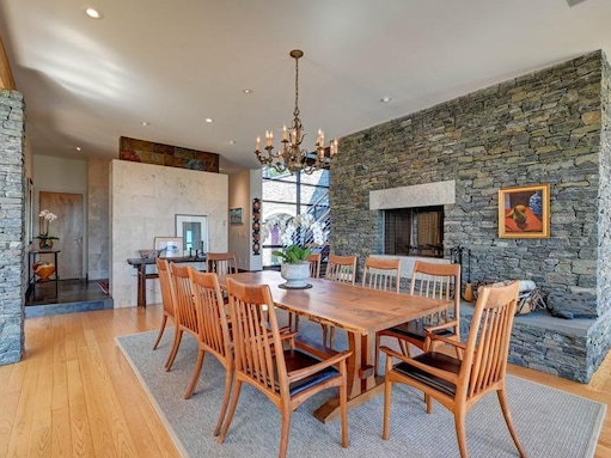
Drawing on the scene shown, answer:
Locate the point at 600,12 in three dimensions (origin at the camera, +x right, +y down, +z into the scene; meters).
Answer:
(2.35, -1.73, 2.66)

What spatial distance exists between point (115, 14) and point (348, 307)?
297cm

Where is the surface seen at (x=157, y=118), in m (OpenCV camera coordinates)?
(-2.35, -1.73, 4.90)

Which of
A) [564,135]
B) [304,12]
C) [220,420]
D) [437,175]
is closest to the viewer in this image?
[220,420]

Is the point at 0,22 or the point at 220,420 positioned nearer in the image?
the point at 220,420

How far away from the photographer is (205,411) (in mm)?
2154

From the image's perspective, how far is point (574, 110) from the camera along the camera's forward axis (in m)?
3.36

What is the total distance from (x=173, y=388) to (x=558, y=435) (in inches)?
107

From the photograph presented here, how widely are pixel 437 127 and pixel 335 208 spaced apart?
7.37 feet

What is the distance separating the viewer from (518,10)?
2.62m

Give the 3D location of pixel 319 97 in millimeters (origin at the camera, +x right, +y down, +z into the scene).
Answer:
(178, -1734, 4210)

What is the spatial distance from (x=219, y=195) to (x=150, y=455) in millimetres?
5288

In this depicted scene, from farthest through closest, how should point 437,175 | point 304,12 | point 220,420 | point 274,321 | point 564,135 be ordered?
point 437,175
point 564,135
point 304,12
point 220,420
point 274,321

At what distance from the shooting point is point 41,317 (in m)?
4.42

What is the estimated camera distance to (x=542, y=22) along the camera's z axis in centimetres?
277

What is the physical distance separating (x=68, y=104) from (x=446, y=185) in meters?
5.42

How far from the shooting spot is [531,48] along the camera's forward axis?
3.16 m

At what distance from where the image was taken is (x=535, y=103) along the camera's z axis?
363cm

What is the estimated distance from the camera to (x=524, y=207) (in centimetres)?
368

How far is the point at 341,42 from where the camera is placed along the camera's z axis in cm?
300

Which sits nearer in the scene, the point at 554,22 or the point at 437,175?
the point at 554,22

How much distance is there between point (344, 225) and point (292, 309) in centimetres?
394

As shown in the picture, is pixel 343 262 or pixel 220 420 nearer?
pixel 220 420
